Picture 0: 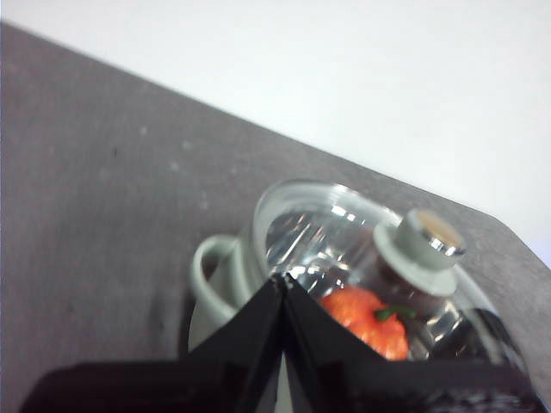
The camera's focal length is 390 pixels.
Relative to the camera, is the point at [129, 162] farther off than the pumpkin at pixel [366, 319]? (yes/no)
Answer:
yes
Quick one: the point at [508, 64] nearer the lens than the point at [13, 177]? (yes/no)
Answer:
no
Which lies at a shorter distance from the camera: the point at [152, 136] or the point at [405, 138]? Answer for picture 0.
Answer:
the point at [152, 136]
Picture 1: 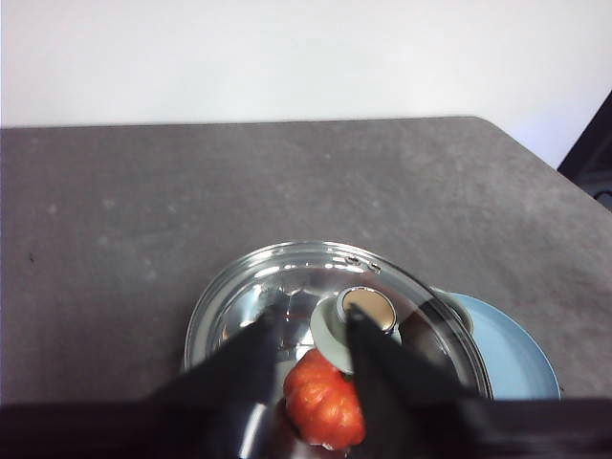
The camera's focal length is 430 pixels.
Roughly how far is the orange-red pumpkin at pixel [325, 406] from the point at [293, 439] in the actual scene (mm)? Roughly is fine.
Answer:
56 mm
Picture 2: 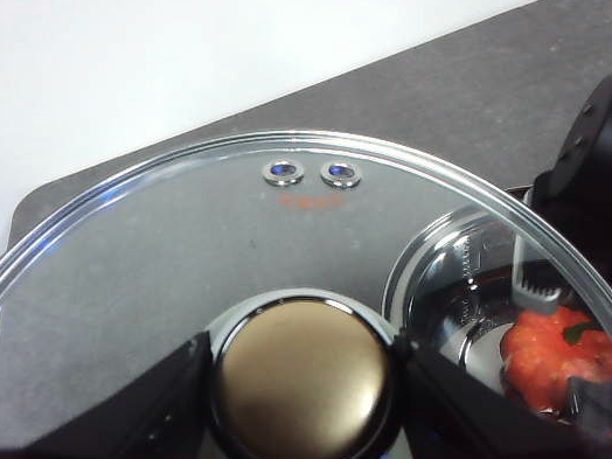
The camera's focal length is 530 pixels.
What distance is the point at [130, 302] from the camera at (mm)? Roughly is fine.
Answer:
484 mm
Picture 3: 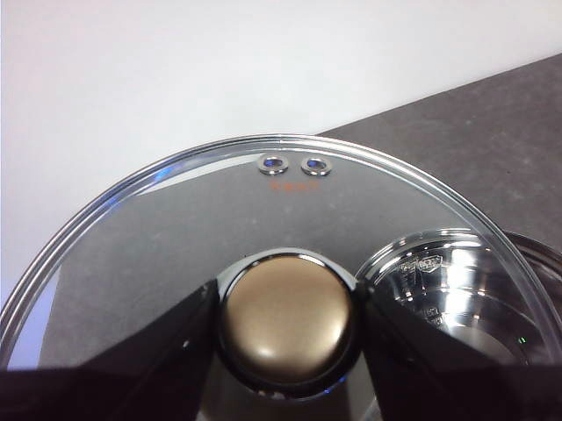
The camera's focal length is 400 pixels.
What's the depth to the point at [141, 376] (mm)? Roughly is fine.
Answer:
76 mm
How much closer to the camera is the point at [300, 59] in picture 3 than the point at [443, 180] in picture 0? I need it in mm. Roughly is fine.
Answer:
267 mm
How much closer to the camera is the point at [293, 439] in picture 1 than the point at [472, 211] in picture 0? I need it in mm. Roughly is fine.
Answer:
716 mm
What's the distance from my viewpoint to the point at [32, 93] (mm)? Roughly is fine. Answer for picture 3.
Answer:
675 mm
